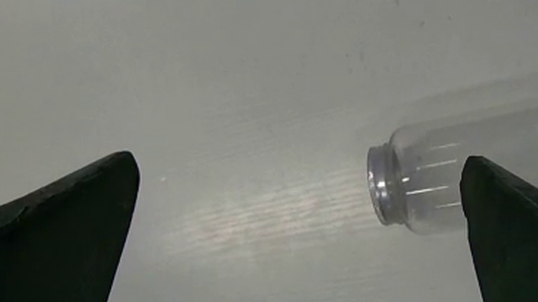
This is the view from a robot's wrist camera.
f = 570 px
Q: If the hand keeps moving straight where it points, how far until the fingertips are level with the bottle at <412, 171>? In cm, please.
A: 13.9
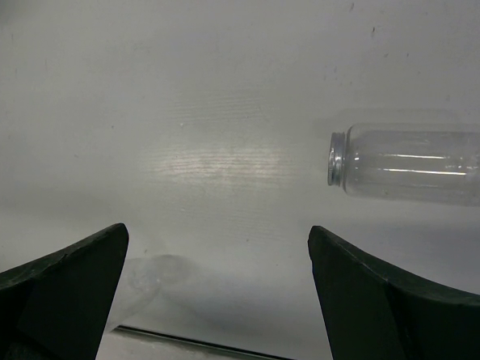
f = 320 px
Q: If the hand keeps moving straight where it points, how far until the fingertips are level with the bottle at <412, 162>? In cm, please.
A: 15.0
